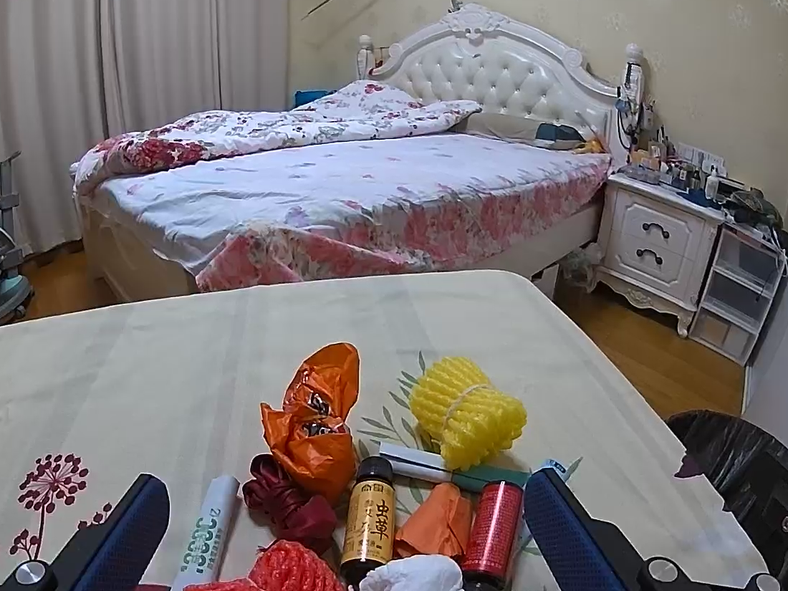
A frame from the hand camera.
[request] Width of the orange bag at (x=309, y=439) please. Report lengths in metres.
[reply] 0.047 m or so.
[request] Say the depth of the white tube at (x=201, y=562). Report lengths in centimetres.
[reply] It's 19.2 cm away.
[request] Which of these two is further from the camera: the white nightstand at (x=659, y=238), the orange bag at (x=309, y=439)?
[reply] Probably the white nightstand.
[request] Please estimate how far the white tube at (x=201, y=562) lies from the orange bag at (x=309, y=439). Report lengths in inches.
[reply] My estimate is 3.4 in.
